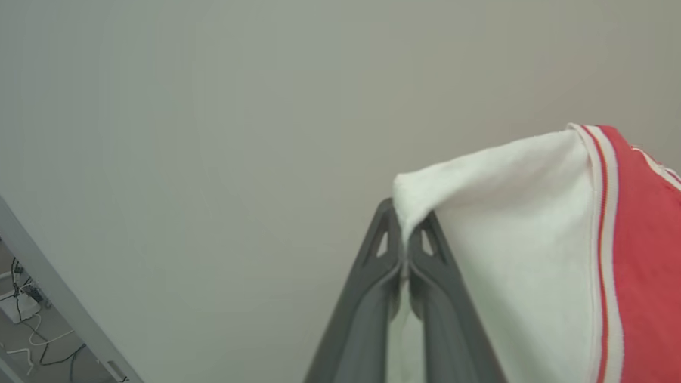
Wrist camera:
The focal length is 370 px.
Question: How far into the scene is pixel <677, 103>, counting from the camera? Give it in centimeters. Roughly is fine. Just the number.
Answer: 30

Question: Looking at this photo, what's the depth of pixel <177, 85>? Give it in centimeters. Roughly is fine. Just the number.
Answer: 30

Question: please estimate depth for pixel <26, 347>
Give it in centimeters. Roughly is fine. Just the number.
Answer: 130

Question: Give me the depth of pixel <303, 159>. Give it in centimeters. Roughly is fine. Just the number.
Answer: 32

